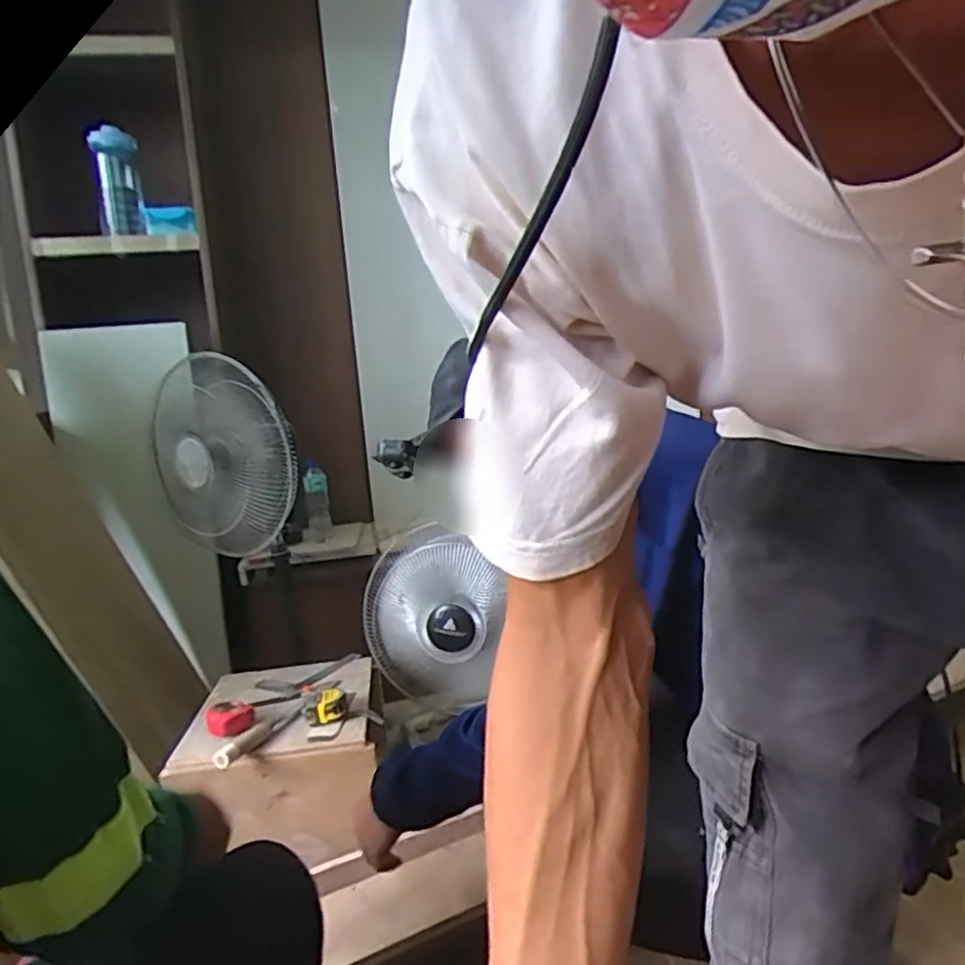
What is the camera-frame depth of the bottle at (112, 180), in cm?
160.0
